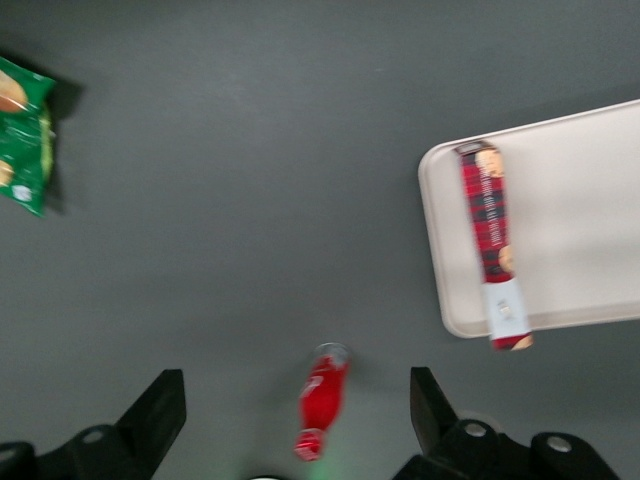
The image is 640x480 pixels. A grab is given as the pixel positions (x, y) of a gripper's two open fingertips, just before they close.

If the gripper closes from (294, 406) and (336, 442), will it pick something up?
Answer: Yes

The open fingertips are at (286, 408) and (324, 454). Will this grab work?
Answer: Yes

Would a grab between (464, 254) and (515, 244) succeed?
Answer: Yes

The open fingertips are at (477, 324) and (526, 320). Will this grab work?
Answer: No

